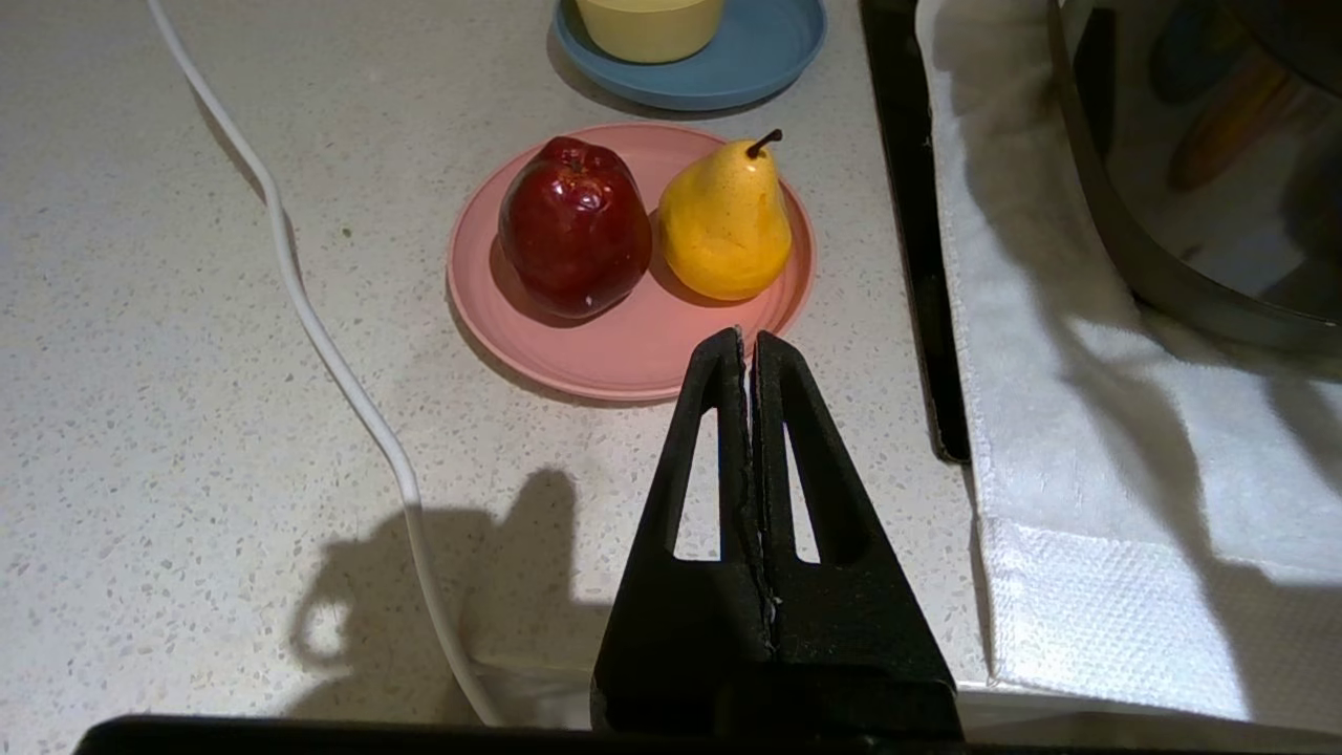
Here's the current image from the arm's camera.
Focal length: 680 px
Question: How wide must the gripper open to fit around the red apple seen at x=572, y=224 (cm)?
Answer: Around 7.7 cm across.

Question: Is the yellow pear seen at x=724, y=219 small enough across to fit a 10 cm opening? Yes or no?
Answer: yes

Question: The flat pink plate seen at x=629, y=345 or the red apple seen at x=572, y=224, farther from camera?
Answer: I think the flat pink plate.

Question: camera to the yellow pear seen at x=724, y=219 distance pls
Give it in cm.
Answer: The depth is 33.1 cm.

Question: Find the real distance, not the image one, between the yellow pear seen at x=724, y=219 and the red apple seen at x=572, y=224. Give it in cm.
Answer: Best guess: 7.3 cm.

